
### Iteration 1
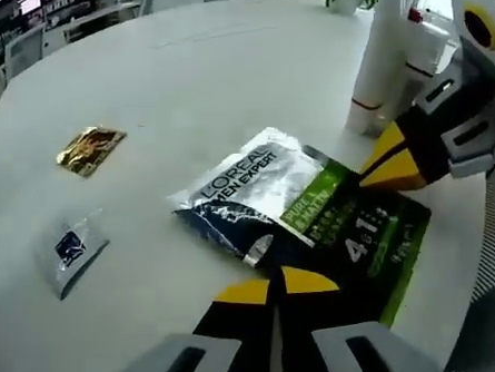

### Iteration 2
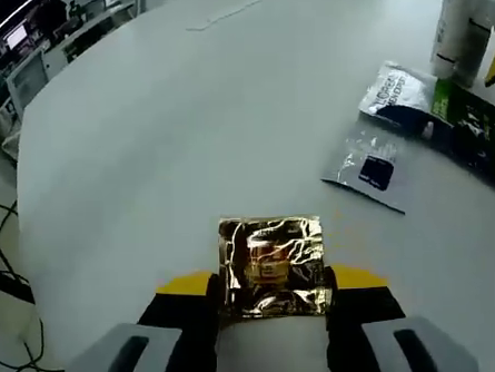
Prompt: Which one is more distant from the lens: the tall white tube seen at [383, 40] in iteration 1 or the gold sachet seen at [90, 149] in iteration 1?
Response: gold sachet

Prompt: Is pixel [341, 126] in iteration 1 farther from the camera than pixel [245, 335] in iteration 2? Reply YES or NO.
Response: YES.

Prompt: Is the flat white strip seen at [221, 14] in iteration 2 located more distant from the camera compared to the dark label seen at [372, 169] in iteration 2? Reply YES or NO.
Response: YES.

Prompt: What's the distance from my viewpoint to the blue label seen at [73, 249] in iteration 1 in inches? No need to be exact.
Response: 5

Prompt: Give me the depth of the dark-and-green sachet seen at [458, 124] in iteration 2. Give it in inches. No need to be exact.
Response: 6

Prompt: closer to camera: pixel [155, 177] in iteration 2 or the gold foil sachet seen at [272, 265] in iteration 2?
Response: gold foil sachet seen at [272, 265] in iteration 2

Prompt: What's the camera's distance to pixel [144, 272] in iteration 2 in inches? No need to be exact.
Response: 6

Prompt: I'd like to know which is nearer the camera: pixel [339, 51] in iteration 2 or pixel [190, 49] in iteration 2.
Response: pixel [339, 51] in iteration 2

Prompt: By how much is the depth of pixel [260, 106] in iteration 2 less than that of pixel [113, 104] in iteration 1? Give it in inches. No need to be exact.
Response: 2

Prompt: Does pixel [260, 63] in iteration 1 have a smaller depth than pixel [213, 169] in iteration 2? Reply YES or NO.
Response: NO.

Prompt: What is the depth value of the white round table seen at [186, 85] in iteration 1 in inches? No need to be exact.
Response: 11

